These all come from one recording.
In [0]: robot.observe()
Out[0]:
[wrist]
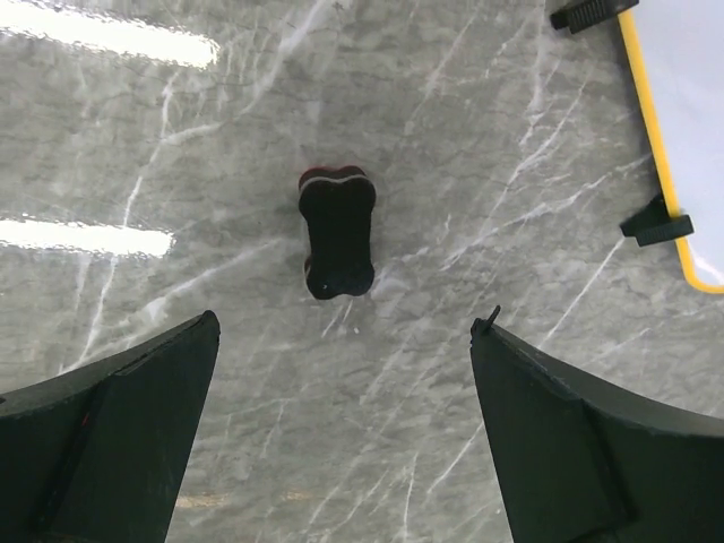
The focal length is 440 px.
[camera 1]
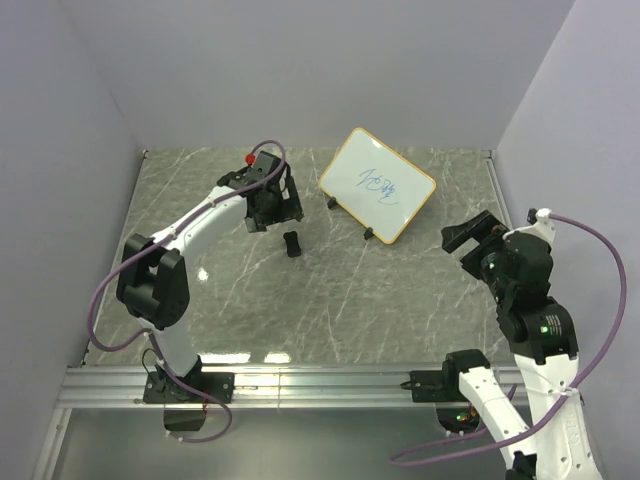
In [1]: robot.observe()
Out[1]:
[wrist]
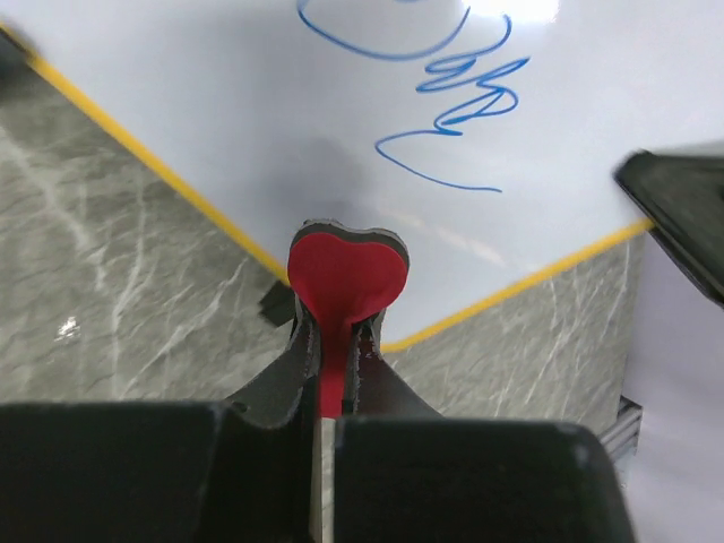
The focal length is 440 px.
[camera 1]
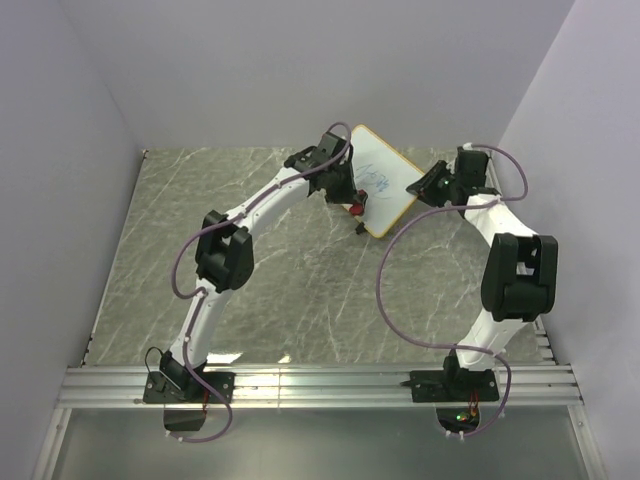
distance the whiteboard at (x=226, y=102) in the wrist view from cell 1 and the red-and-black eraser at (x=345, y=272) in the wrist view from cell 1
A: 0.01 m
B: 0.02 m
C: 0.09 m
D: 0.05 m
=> C
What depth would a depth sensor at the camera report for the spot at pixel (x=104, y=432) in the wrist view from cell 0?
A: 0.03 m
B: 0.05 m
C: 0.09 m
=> C
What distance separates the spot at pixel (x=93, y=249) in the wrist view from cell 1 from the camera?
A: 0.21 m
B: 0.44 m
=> A
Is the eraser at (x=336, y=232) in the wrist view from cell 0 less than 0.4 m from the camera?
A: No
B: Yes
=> B
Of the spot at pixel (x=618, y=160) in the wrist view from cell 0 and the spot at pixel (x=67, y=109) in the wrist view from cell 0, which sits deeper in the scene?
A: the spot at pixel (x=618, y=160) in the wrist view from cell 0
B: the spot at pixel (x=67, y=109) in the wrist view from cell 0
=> A
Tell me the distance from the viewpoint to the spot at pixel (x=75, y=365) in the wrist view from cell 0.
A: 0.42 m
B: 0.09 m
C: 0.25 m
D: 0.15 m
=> C
